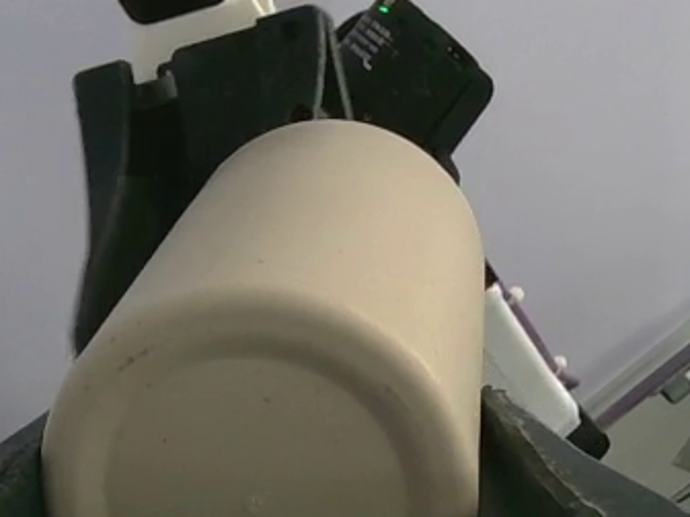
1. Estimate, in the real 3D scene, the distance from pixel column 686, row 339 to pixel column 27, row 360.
74.6 cm.
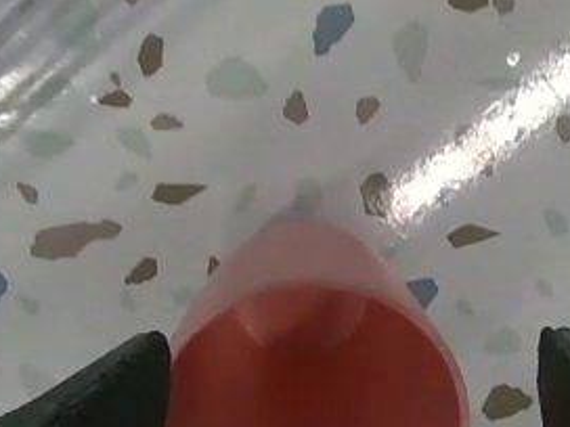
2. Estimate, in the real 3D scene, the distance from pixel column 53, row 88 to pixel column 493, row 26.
15.1 cm.
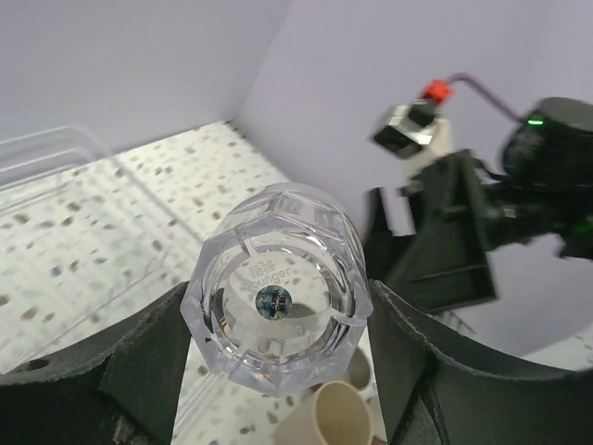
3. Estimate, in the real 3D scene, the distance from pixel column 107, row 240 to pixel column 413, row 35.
66.4 cm.
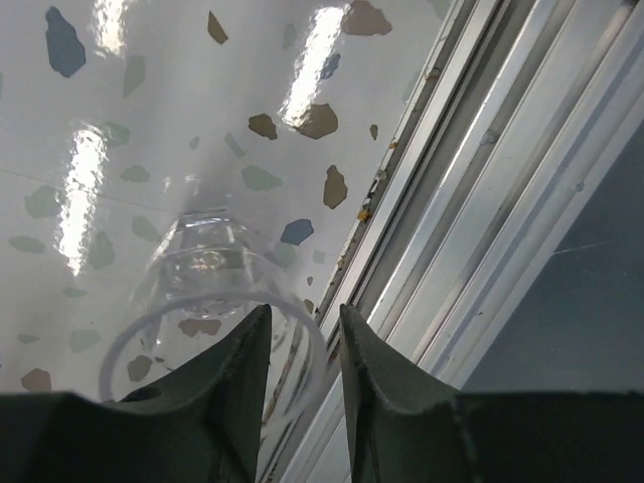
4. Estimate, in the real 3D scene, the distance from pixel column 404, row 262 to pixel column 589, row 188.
10.8 cm.
